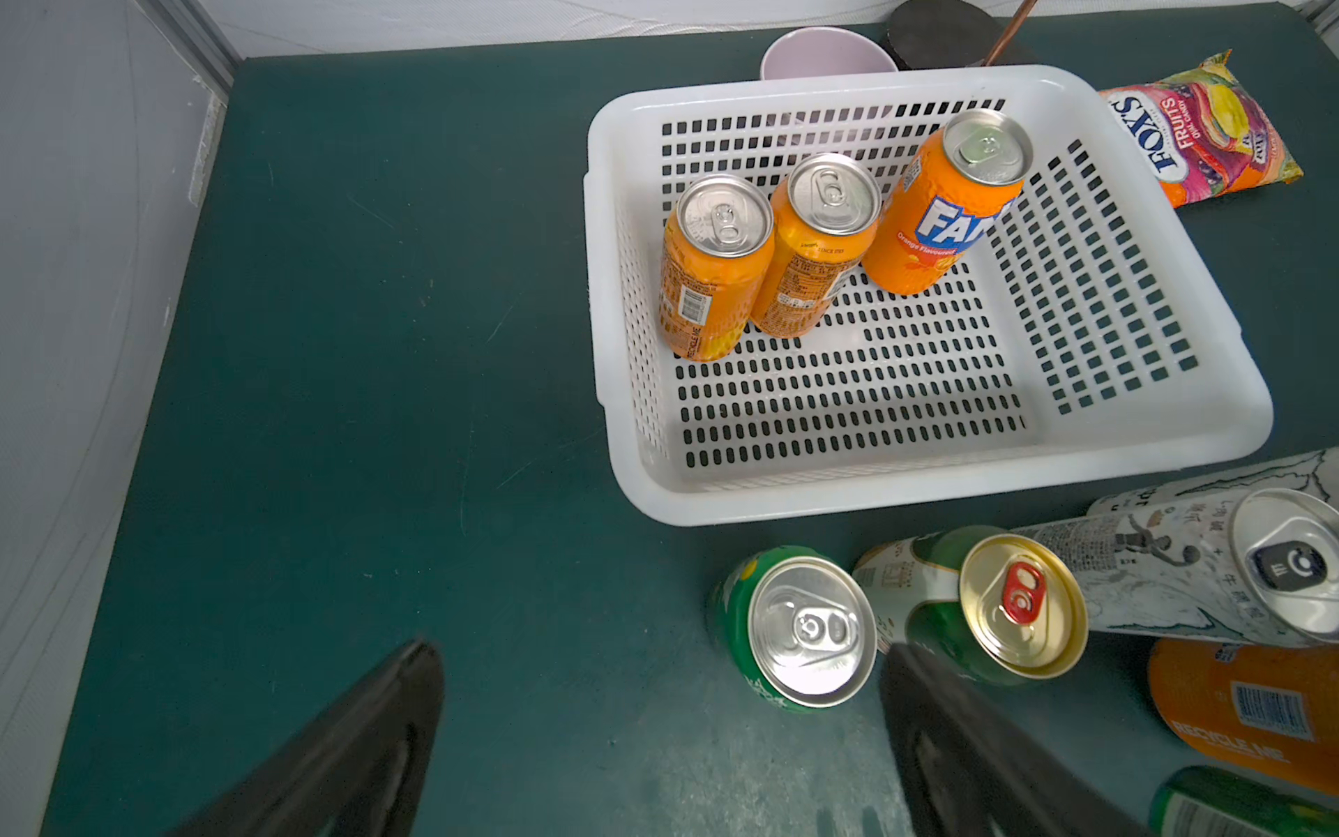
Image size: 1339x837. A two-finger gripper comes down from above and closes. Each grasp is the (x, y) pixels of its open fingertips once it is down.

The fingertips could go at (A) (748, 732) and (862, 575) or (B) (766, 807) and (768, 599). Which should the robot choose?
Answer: A

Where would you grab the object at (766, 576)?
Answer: [[743, 722], [834, 547]]

